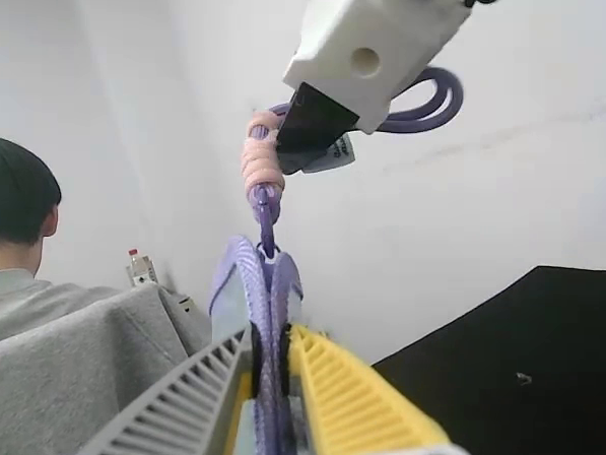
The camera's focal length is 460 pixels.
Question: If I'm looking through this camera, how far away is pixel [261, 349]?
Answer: 128 mm.

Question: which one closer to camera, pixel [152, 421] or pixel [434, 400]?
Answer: Pixel [152, 421].

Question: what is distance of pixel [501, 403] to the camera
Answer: 407 mm.

